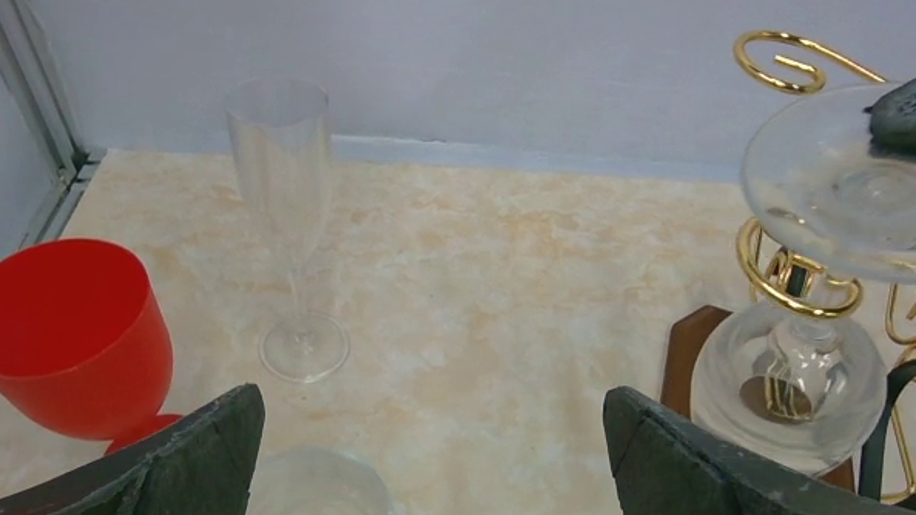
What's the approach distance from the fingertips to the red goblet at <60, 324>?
about 115 mm

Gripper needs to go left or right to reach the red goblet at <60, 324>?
left

